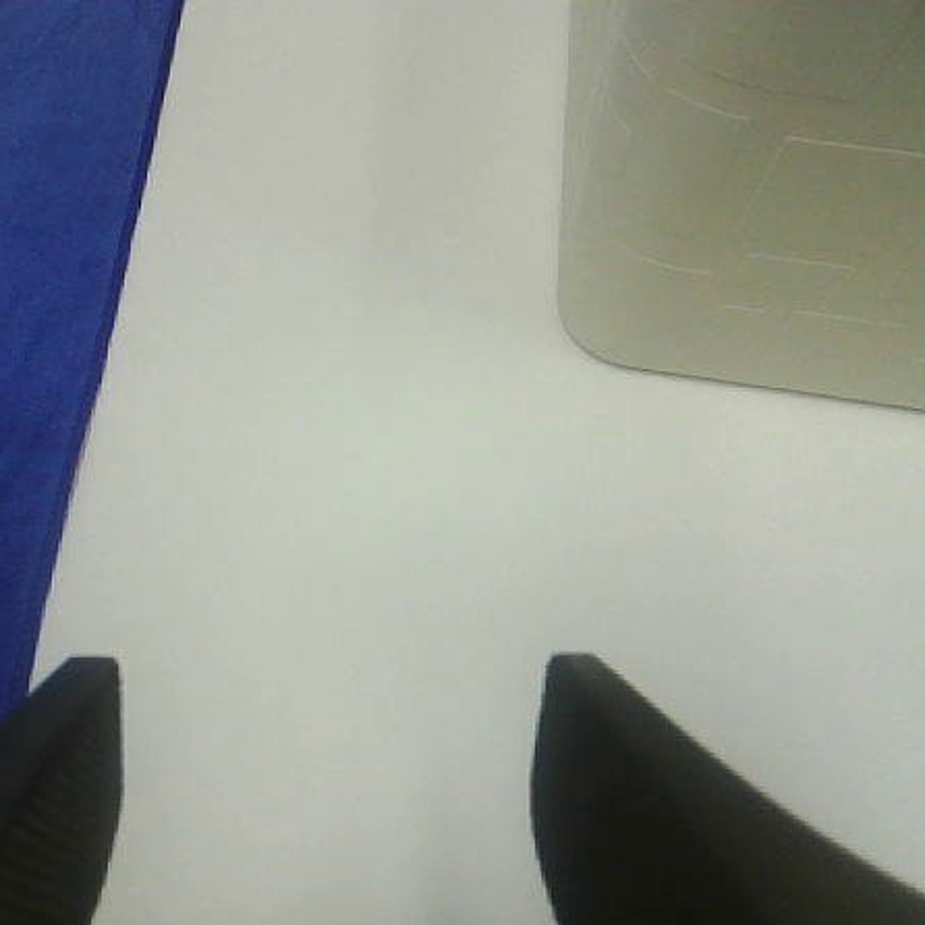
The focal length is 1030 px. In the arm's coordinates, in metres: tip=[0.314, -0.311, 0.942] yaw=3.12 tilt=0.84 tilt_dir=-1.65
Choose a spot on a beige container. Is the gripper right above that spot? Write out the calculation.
Beige container: pixel (776, 195)
Spot straight below the gripper: (266, 897)
Offset right in the image: about 0.156 m
Offset up in the image: about 0.200 m
Image right, in the arm's axes = (cos(yaw), sin(yaw)) = (cos(3.12), sin(3.12)) = (-1.000, 0.022)
Image up, in the arm's axes = (-sin(yaw), cos(yaw)) = (-0.022, -1.000)
Move = offset right * image right + offset up * image up = 0.156 * (-1.000, 0.022) + 0.200 * (-0.022, -1.000) = (-0.160, -0.197) m
Goal = tip + move = (0.314, -0.311) + (-0.160, -0.197) = (0.154, -0.508) m
Distance to move = sqrt((-0.160)^2 + (-0.197)^2) = 0.254 m
Lined up (within 0.02 m)? 0.254 >= 0.02, so no
